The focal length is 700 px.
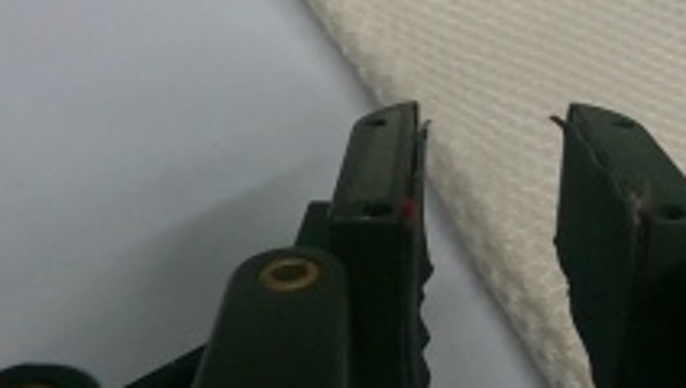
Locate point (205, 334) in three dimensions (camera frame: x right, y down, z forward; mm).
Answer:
(-24, 25, 130)

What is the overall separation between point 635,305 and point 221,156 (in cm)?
9.2

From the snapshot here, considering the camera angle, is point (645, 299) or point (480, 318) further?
point (480, 318)

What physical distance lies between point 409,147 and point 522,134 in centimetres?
6.6

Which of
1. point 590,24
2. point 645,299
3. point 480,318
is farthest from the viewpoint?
point 590,24

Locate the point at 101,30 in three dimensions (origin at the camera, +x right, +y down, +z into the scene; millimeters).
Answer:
(-50, -35, 152)

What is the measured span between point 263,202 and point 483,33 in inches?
2.50

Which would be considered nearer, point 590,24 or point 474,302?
point 474,302

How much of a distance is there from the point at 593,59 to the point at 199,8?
91 mm

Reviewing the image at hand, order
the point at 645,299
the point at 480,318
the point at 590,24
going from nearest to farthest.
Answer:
the point at 645,299
the point at 480,318
the point at 590,24

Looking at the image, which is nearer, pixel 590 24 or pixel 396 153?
pixel 396 153

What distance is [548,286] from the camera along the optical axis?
0.133m

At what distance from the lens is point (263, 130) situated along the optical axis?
0.483 feet

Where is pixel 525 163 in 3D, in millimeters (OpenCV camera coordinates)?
(39, -6, 146)

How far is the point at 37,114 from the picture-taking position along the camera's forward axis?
14.4cm

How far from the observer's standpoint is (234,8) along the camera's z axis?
15.8cm

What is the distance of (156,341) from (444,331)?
5.2 cm

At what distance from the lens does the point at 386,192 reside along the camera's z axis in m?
0.081

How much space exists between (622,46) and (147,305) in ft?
0.394

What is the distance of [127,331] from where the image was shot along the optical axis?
0.129m

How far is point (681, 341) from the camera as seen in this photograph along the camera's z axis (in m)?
0.074

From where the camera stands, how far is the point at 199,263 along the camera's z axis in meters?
0.135

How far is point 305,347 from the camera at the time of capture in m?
0.064
